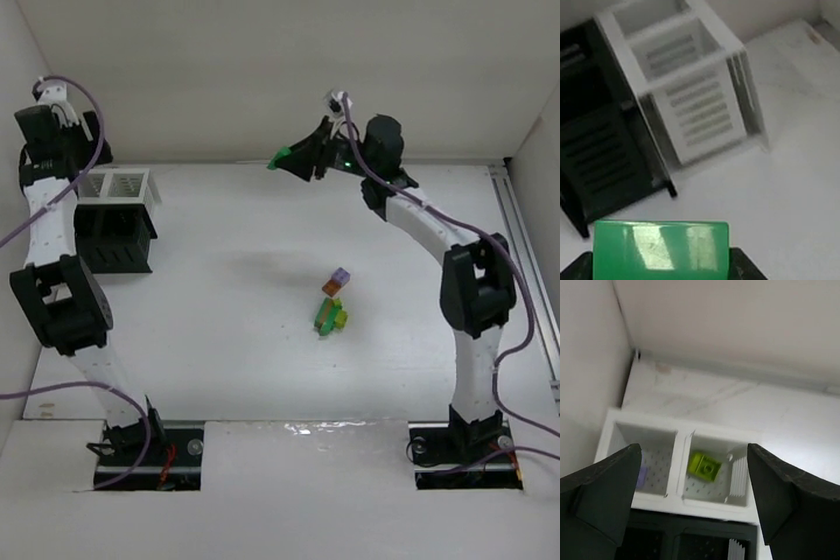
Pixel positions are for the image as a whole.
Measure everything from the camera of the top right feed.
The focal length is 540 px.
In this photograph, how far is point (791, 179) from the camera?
53.5 cm

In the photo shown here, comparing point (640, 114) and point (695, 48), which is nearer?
point (640, 114)

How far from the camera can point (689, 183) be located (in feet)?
1.866

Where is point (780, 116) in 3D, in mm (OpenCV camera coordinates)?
(88, -25, 608)

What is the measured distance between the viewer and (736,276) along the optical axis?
11.9cm

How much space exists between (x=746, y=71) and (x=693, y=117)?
0.066 meters

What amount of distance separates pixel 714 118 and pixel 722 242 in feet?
1.345

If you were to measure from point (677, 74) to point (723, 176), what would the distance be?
0.130 meters

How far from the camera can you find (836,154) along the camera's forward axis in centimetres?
54.2

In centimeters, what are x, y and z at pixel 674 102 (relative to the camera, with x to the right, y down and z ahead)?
(-2.4, -3.4, 50.7)

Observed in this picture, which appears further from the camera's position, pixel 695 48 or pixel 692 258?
pixel 695 48

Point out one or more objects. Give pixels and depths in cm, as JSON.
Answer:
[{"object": "green brick", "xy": [660, 261], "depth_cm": 12.4}]

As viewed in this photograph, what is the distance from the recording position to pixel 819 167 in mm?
534

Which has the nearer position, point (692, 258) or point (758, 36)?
point (692, 258)

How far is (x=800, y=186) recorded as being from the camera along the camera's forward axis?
0.524 m

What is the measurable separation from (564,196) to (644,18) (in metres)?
0.234

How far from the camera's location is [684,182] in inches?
22.52

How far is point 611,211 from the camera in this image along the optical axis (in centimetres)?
56.0
